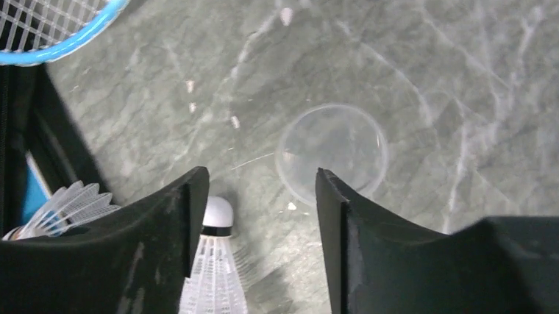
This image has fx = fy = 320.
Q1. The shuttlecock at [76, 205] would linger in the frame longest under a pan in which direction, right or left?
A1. left

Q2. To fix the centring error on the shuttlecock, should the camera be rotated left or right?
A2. left

